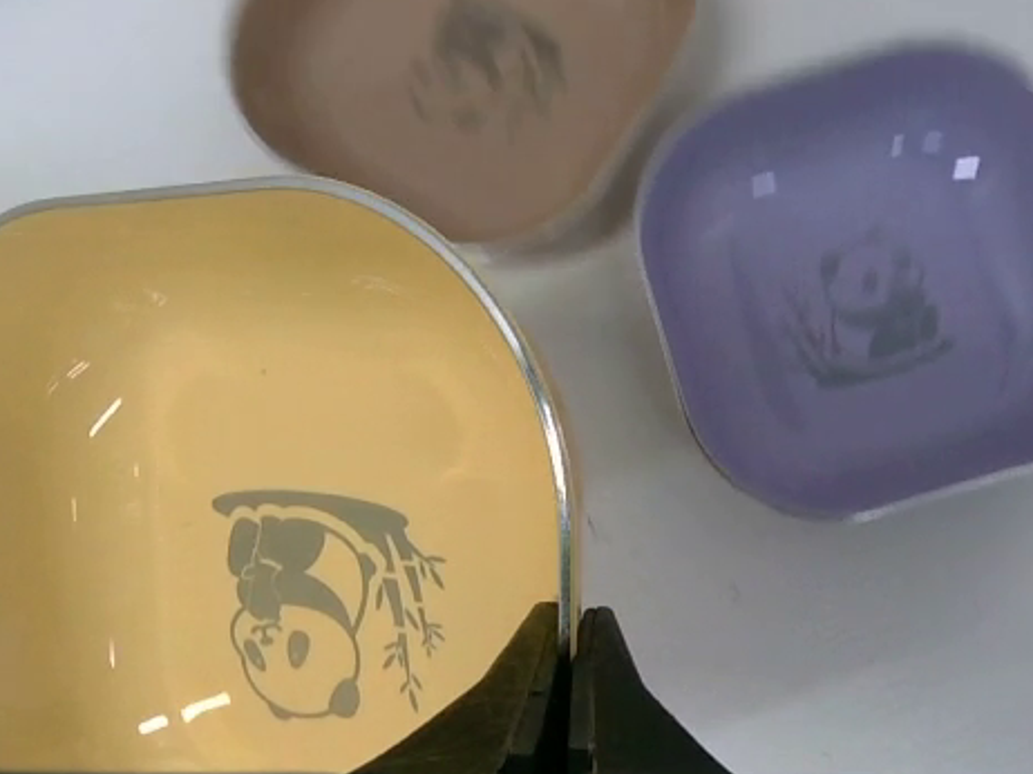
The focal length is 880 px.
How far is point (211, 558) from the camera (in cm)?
18.4
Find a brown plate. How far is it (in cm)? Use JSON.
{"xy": [466, 83], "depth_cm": 32.3}
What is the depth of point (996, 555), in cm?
30.3
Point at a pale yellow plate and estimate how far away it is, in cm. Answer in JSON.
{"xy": [211, 479], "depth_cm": 18.1}
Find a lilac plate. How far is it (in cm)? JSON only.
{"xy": [879, 274], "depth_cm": 31.1}
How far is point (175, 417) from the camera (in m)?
0.180
